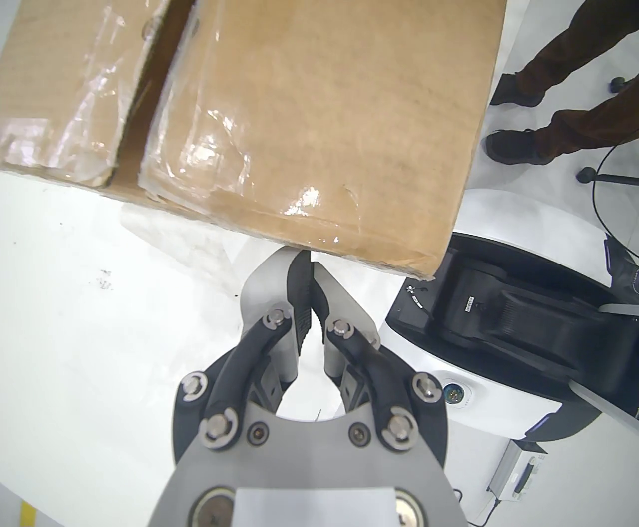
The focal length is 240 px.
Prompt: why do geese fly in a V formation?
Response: It saves energy, since each bird gets some lift from the air coming off the wings of the one ahead.

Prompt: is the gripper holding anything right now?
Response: Nothing visibly gripped

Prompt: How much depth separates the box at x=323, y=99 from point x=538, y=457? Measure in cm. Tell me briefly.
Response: Roughly 73.1 centimetres farther from the camera.

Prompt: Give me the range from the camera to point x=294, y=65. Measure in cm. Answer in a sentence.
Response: It's about 8.8 centimetres away.

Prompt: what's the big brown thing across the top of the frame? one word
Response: Box

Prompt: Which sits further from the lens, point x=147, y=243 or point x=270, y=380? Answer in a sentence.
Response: The farther one is point x=147, y=243.

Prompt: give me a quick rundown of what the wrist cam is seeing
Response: A two-finger gripper points at a taped cardboard box that fills the top of the view, over a white surface. To the right there's a white and black piece of equipment on the floor. Someone in brown trousers and dark shoes is standing at the upper right, only their legs in view.

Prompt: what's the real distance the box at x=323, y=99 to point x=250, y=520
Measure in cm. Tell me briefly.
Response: Around 12.5 centimetres, point to point.

